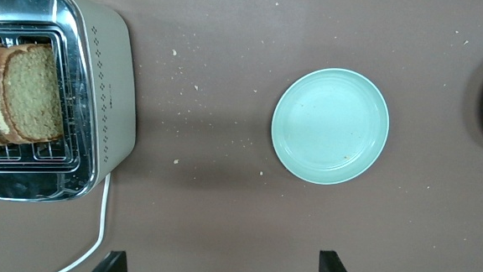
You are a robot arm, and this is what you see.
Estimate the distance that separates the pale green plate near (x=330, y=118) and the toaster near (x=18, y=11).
Around 46 cm
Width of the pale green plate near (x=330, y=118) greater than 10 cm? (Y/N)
Y
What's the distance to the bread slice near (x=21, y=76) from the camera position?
Around 33 cm
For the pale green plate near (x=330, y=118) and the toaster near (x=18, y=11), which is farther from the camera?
The pale green plate
